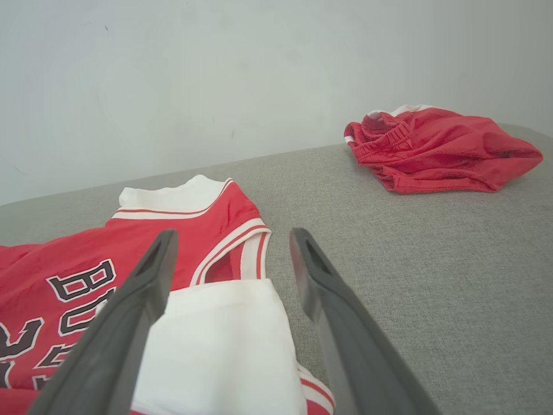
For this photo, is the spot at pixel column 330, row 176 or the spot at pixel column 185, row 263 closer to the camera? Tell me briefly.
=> The spot at pixel column 185, row 263.
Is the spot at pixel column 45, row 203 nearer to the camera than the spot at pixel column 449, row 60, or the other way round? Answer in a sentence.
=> The spot at pixel column 45, row 203 is in front.
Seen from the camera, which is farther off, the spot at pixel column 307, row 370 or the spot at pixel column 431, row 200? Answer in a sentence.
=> The spot at pixel column 431, row 200 lies farther out.
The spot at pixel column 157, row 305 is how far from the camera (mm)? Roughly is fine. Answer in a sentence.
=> It's roughly 81 mm from the lens.
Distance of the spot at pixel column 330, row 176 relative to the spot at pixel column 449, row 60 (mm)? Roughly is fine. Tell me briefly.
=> Close to 363 mm.
